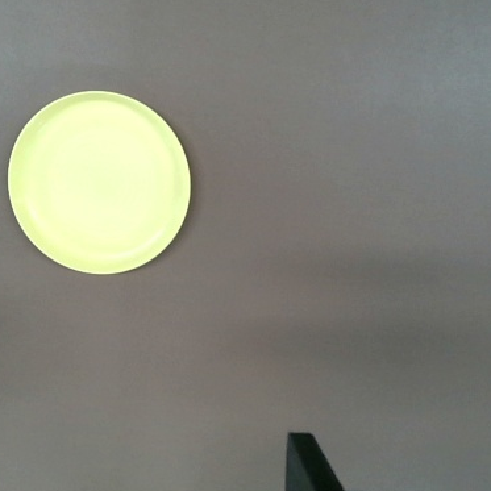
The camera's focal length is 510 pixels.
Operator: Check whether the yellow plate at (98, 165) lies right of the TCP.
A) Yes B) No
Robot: B
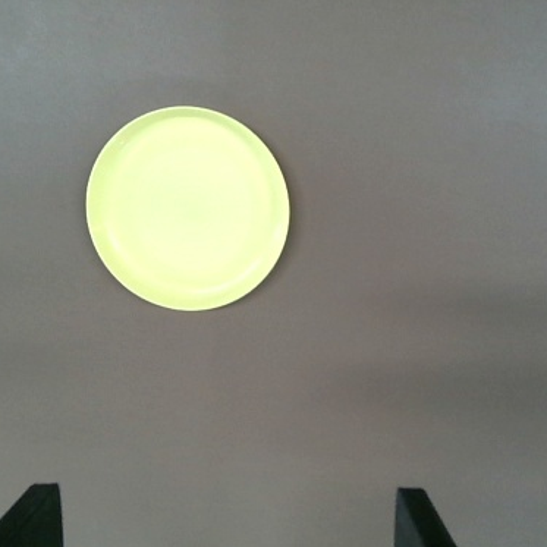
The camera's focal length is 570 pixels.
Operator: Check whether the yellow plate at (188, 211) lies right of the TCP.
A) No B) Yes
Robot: A
